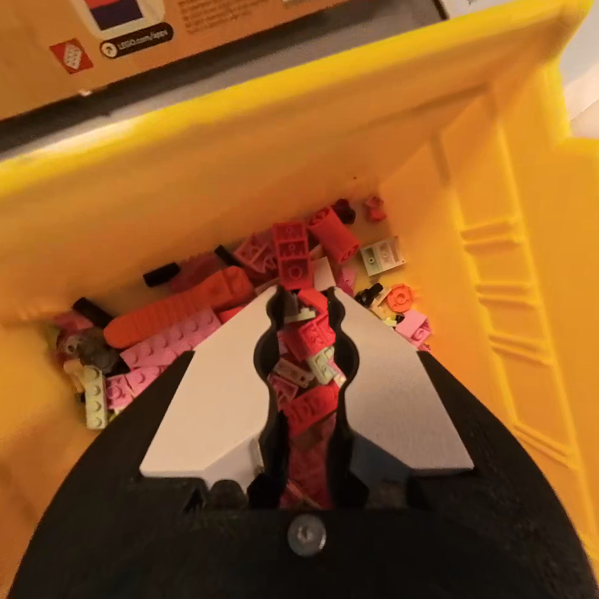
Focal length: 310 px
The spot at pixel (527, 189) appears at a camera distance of 9.8 cm.
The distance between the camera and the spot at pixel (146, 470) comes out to 6.2 cm.
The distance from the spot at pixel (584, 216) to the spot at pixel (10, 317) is 20.6 cm.
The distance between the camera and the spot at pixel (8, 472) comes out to 11.0 cm.
